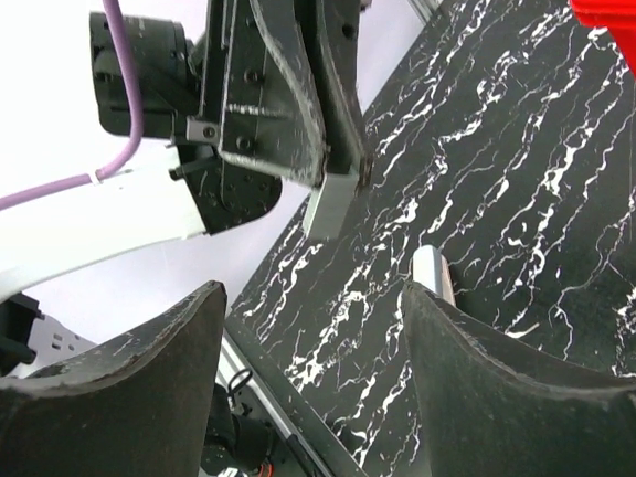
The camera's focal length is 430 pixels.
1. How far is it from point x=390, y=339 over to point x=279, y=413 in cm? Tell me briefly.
The straight-line distance between point x=390, y=339 and point x=279, y=413 is 19.1 cm.
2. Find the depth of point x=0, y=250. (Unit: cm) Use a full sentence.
The distance between the camera and point x=0, y=250 comes out to 28.7 cm.
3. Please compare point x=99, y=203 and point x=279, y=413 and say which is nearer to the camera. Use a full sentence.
Comparing point x=99, y=203 and point x=279, y=413, the smaller distance from the camera belongs to point x=99, y=203.
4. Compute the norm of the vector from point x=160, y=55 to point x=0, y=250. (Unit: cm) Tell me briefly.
distance from point x=160, y=55 to point x=0, y=250 is roughly 17.0 cm
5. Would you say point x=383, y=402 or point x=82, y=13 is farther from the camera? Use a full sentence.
Comparing point x=383, y=402 with point x=82, y=13, the object at greater depth is point x=82, y=13.
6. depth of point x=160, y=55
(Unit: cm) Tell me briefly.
The camera is separated from point x=160, y=55 by 25.0 cm.
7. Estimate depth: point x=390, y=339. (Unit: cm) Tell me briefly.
Point x=390, y=339 lies at roughly 53.1 cm from the camera.
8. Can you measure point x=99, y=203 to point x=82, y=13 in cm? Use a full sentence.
The vector from point x=99, y=203 to point x=82, y=13 has a length of 42.7 cm.
